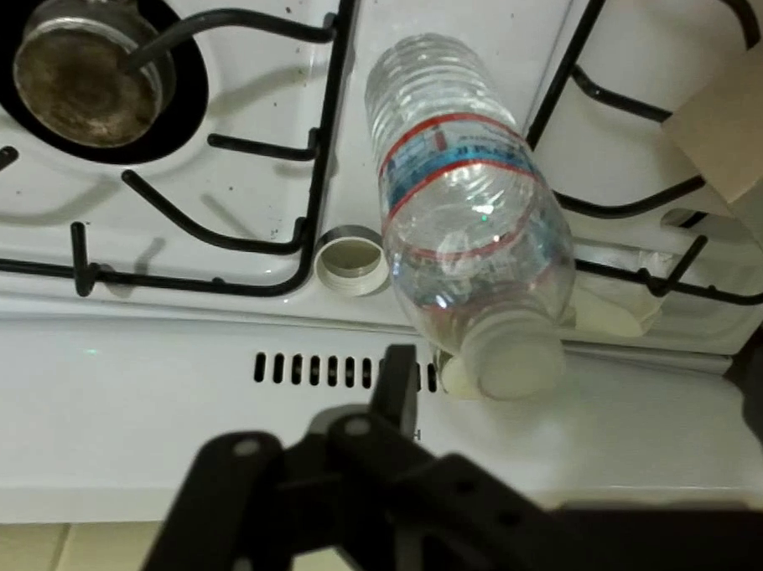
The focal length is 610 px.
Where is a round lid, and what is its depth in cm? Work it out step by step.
Location: (512, 346)
Edges: (464, 364), (561, 345)
Apparent size = sqrt((561 - 464)^2 + (364 - 345)^2) = 99 px
Physical size: about 2.8 cm
Depth = focal length * physical size / apparent size = 610 * 2.8 / 99 = 17.3 cm
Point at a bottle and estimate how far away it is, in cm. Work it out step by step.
Location: (479, 248)
Edges: (383, 237), (554, 196)
Apparent size = sqrt((554 - 383)^2 + (237 - 196)^2) = 176 px
Physical size: about 5.8 cm
Depth = focal length * physical size / apparent size = 610 * 5.8 / 176 = 20.1 cm
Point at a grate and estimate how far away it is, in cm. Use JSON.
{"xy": [319, 371], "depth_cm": 38.8}
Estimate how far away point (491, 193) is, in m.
0.19
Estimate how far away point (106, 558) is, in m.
0.35
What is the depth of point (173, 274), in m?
0.38
